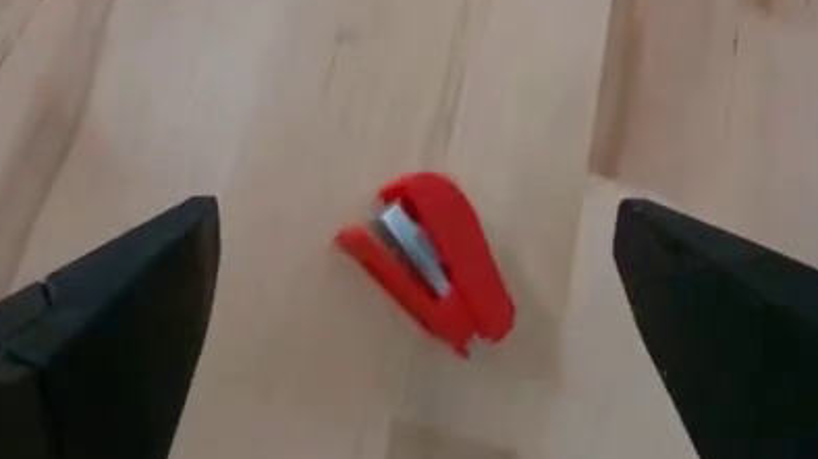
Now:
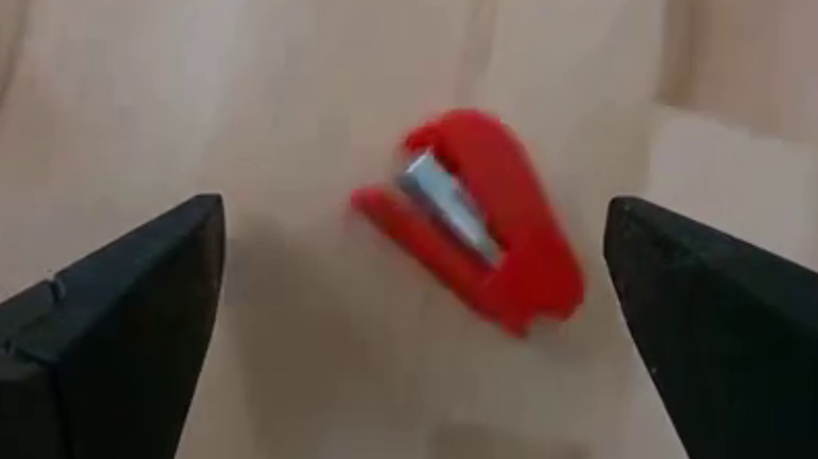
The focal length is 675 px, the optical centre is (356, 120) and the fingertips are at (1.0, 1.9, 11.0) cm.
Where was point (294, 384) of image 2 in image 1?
[275, 385]
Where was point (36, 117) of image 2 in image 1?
[96, 160]
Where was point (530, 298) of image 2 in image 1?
[470, 323]
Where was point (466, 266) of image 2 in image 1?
[421, 296]
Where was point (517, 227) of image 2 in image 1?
[464, 266]
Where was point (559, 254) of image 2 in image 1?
[496, 289]
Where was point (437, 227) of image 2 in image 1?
[401, 262]
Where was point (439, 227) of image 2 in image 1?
[402, 262]
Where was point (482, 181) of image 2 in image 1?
[439, 229]
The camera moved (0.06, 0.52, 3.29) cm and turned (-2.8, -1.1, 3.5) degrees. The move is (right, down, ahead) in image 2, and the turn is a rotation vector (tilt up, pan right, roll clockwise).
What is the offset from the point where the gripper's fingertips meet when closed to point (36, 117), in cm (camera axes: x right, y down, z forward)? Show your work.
Match in image 1: (96, 160)
Lens distortion: small
Corrected for the turn = (96, 160) rotated by (2.8, 1.1, -3.5) degrees = (113, 142)
Shift in x = 113 - 36 = 77 px
Pixels from centre = 113 - 356 = -243 px
Depth = (focal length × move right - pixels from centre × move ahead) / shift = (675 × 0.06 - (-243) × 3.29) / 77 = (40.5 - (-799.47)) / 77 = 839.97 / 77 = 10.9 cm
Right of the camera = (x - centre x) × depth / focal length = (36 - 356) × 10.9 / 675 = -5.2 cm
Down from the camera = (y - centre y) × depth / focal length = (117 - 120) × 10.9 / 675 = 0.0 cm
From the fingertips = (right, down, depth) - fingertips = (-5.2, 0.0, 10.9) - (1.0, 1.9, 11.0) = (-6.2, -1.9, -0.1) cm
Is that point where the fingertips would close? no
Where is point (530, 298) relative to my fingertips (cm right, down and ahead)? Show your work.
Match in image 1: (470, 323)
Lens distortion: small
Corrected for the turn = (470, 323) rotated by (2.8, 1.1, -3.5) degrees = (493, 281)
Shift in x = 493 - 530 = -37 px
Pixels from centre = 493 - 356 = 137 px
Depth = (focal length × move right - pixels from centre × move ahead) / shift = (675 × 0.06 - 137 × 3.29) / (-37) = (40.5 - 450.73) / (-37) = -410.23 / (-37) = 11.1 cm
Right of the camera = (x - centre x) × depth / focal length = (530 - 356) × 11.1 / 675 = 2.9 cm
Down from the camera = (y - centre y) × depth / focal length = (298 - 120) × 11.1 / 675 = 2.9 cm
From the fingertips = (right, down, depth) - fingertips = (2.9, 2.9, 11.1) - (1.0, 1.9, 11.0) = (1.9, 1.0, 0.1) cm
Is that point where the fingertips would close? maybe
